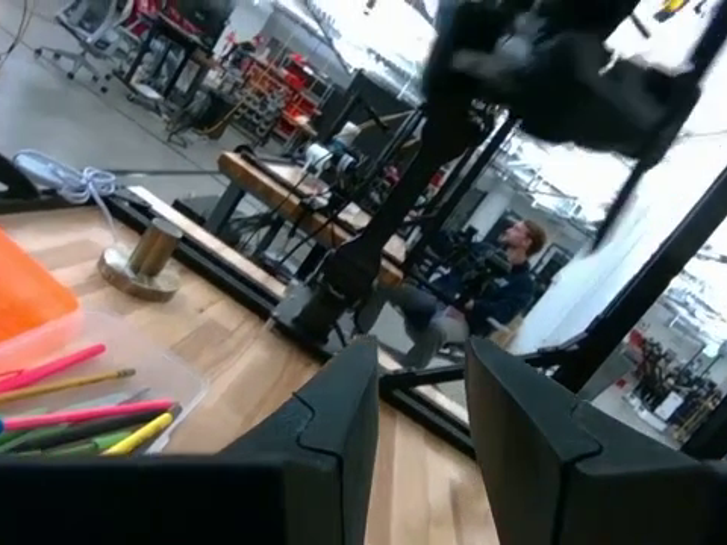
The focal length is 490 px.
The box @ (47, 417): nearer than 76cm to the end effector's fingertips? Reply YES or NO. YES.
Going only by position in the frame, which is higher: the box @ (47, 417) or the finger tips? The finger tips.
